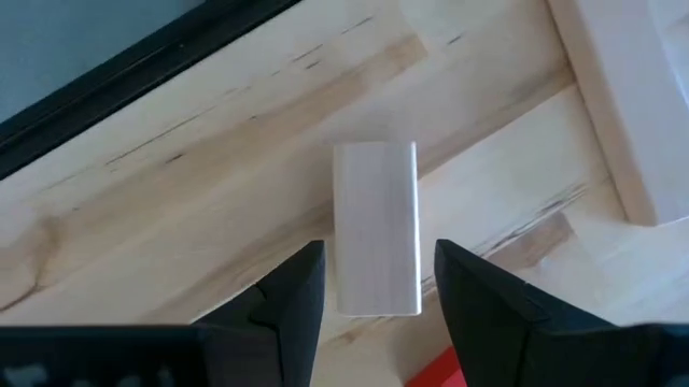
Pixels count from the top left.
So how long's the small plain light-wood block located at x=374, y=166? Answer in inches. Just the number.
2.4

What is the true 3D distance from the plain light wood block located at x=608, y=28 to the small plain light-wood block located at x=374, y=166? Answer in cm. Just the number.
11.3

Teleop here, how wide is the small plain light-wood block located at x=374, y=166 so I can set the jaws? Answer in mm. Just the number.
29

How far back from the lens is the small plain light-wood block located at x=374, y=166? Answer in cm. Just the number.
12.3

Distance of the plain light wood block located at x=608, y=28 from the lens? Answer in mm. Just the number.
140

